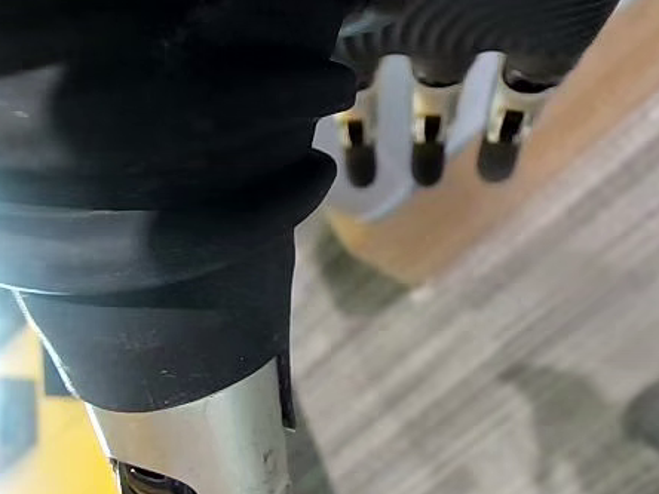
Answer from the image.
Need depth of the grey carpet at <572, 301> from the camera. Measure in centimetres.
53.2cm
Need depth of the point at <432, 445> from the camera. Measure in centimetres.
58.4cm
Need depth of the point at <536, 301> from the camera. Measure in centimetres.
55.5cm
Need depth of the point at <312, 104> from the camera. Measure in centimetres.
6.2cm
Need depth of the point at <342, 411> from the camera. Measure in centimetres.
66.8cm
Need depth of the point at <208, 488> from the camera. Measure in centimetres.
8.0cm
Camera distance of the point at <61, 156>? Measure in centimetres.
5.2cm
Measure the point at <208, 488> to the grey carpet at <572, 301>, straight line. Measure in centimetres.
55.4cm
